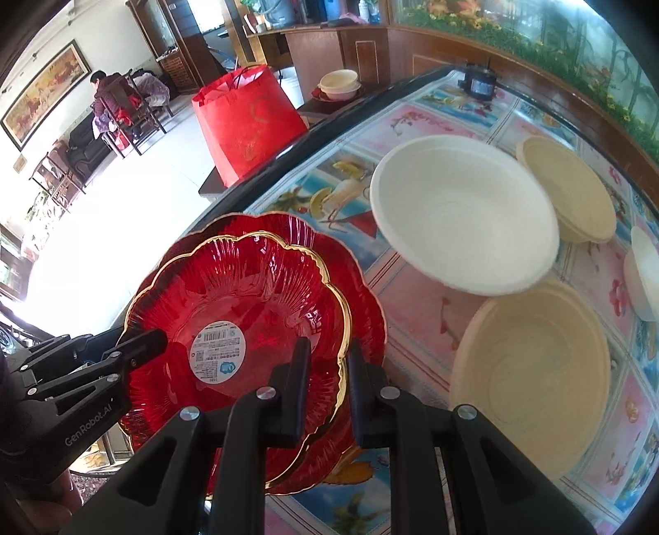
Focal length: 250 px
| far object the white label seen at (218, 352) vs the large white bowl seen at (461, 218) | The large white bowl. |
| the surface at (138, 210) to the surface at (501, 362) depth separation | 1.36 m. |
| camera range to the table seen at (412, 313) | 0.18 m. |
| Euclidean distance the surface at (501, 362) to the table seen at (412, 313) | 0.08 m. |
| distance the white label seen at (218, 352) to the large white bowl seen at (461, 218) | 0.23 m. |
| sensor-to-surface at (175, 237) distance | 1.28 m. |
